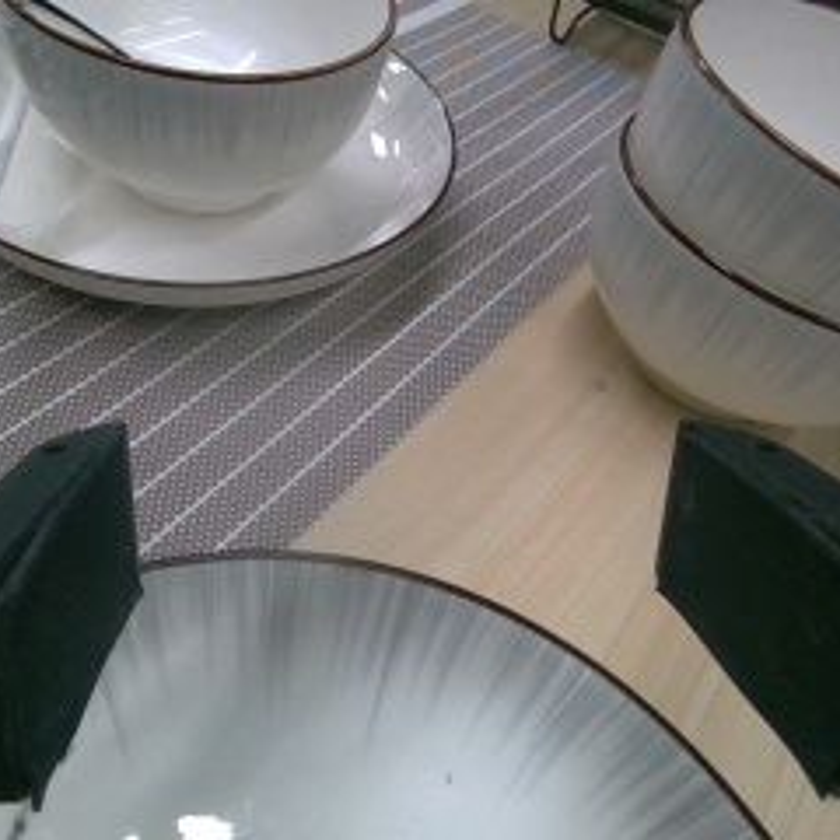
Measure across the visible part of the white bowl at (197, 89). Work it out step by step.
True span ≈ 9.3 cm
Edges: (36, 106), (369, 106)
Apparent span = 369 - 36 = 333 px
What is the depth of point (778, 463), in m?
0.08
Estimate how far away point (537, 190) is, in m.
0.31
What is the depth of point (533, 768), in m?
0.14
